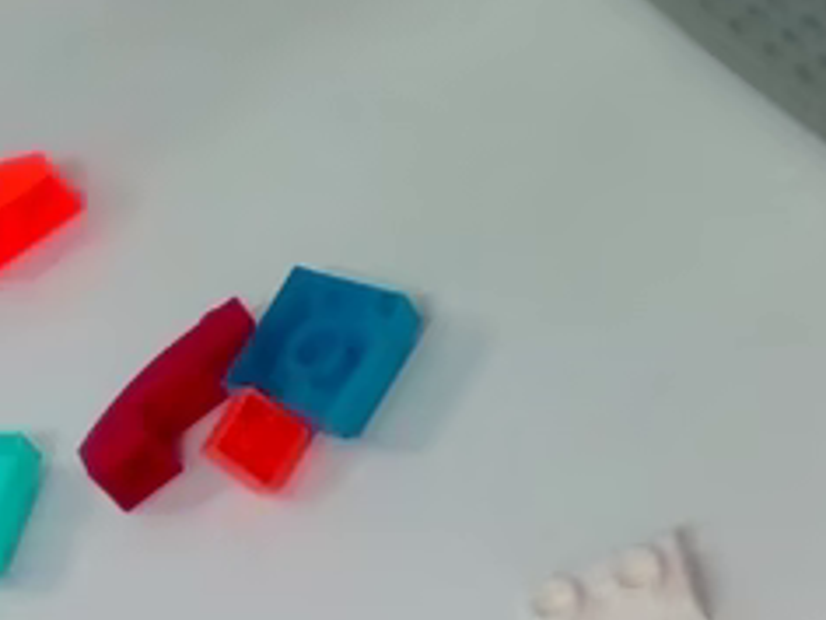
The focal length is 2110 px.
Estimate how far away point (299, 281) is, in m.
0.461
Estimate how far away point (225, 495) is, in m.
0.448
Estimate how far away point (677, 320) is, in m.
0.421
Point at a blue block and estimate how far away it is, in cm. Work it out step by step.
Position in the image: (330, 345)
Edge pixels: (296, 410), (358, 285)
Apparent size = sqrt((358 - 296)**2 + (410 - 285)**2) = 140 px
Real size ~ 3.1 cm
Depth = focal length * real size / apparent size = 2110 * 3.1 / 140 = 46.7 cm
